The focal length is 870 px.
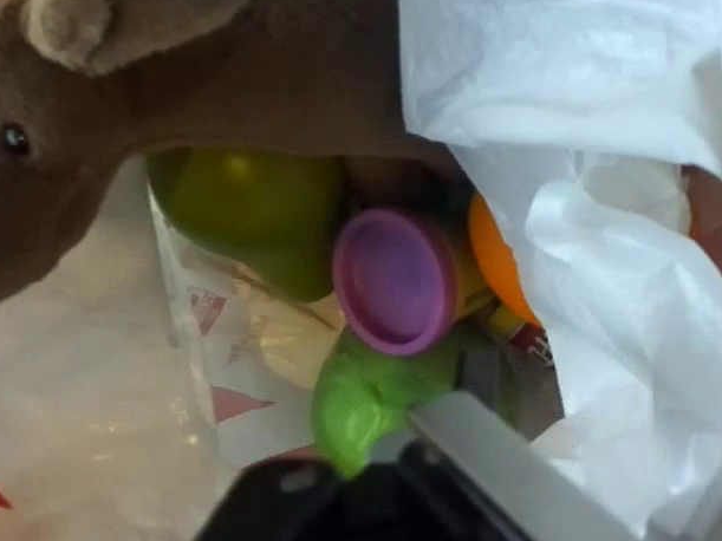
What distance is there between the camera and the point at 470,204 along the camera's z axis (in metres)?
0.29

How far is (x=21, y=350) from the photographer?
28.5 cm

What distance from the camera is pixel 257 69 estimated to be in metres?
0.21

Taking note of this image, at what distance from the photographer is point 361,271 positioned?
0.30 metres

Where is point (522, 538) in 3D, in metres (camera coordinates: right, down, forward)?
(0.017, 0.028, 0.090)

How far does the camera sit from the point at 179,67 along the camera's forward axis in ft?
0.68

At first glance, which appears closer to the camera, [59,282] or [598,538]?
[598,538]

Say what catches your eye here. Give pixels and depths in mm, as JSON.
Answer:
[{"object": "brown plush", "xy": [208, 86], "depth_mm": 212}, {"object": "purple tub", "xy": [395, 280], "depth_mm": 295}, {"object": "bag", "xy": [704, 56], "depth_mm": 148}]

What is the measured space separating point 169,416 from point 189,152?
90 mm

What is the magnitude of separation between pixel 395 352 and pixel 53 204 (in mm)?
126

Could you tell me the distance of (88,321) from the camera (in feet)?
0.96

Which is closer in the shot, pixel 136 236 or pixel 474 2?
pixel 474 2

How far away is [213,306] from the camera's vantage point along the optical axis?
1.114 feet

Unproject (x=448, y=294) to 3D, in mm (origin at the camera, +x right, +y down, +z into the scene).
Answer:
(29, 8, 282)

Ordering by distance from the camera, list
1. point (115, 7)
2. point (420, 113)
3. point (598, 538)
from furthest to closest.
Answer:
point (420, 113) → point (115, 7) → point (598, 538)

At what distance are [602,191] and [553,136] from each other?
18 millimetres

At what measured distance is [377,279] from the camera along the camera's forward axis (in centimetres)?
30.0

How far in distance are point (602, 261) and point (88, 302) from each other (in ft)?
0.60
